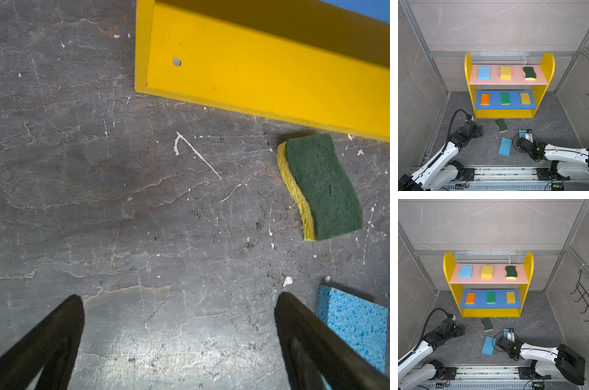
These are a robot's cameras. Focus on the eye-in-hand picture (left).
How far sideways must you move the gripper to be aligned with the wavy floor sponge at <322, 187>?

right 15.9 cm

distance camera the wavy floor sponge at <322, 187>

24.6 cm

